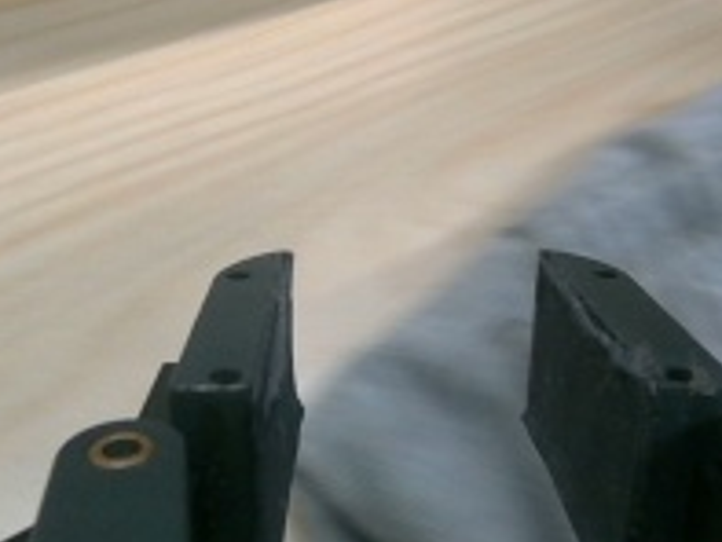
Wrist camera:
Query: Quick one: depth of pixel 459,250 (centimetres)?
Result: The camera is 19.2 centimetres from pixel 459,250.
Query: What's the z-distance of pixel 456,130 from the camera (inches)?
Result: Close to 8.5 inches.
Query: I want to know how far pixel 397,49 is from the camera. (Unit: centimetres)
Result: 23.1 centimetres or so.
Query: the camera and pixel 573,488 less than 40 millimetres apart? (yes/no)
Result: no
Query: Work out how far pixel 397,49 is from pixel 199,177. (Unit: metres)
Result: Close to 0.077 metres.
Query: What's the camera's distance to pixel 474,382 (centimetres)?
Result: Roughly 16.5 centimetres from the viewpoint.
